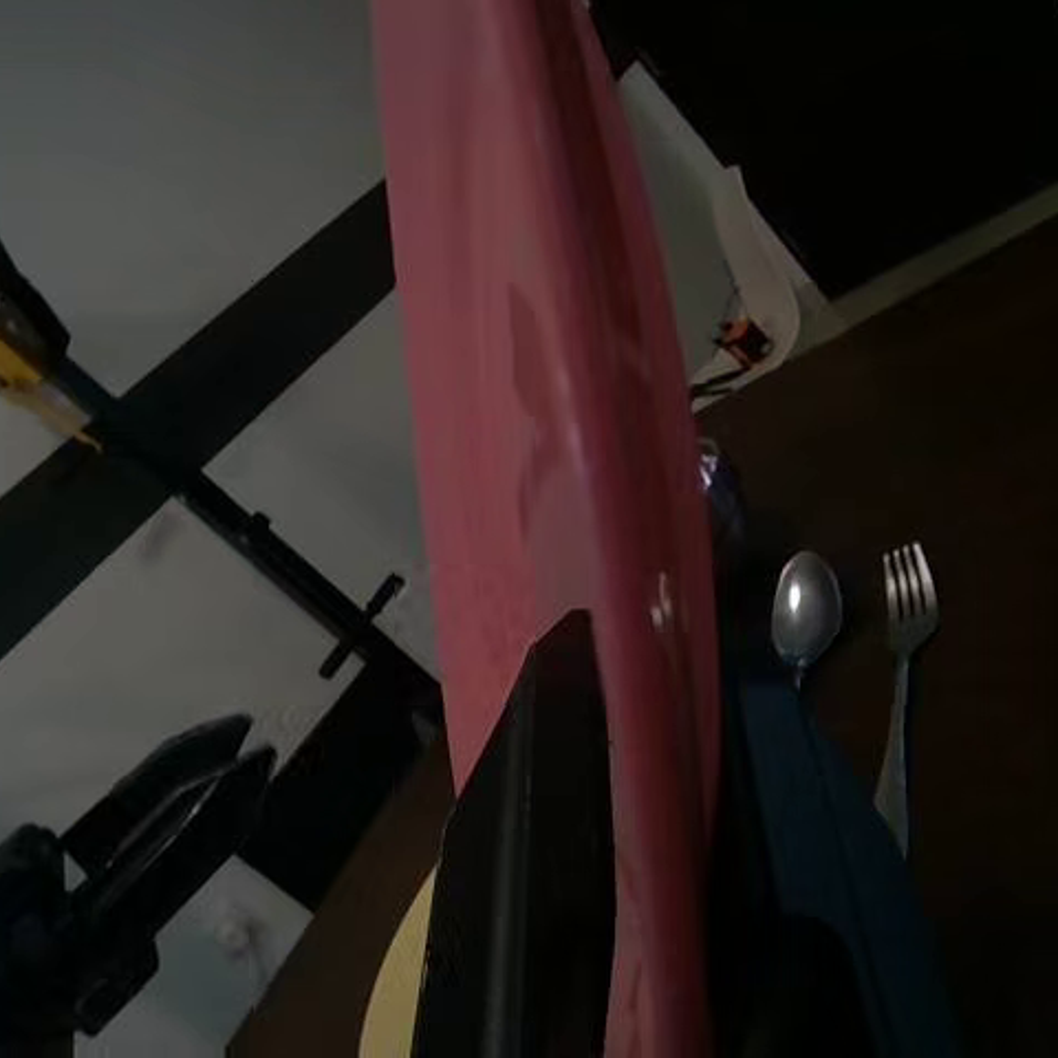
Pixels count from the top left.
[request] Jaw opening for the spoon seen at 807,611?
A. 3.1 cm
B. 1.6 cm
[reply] A. 3.1 cm
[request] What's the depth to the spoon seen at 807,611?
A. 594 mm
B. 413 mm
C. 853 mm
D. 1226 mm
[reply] B. 413 mm
